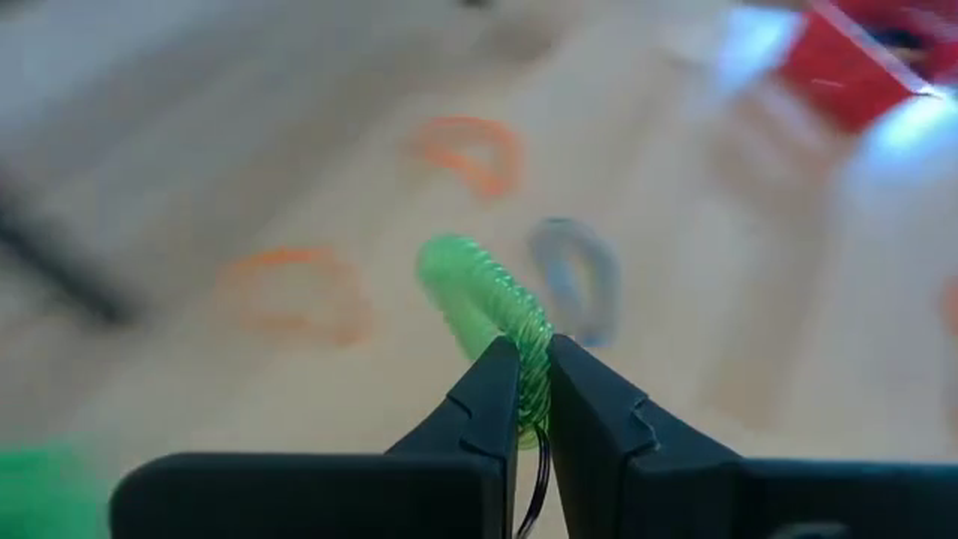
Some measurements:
Question: If the red basket at x=840, y=68 were picked up and set down at the blue coil, which way would it have moved across the image: left or right?
(a) right
(b) left
Answer: (b)

Question: With the blue coil as the fixed target, is the red basket at x=840, y=68 moved down or up in the image?
(a) down
(b) up
Answer: (a)

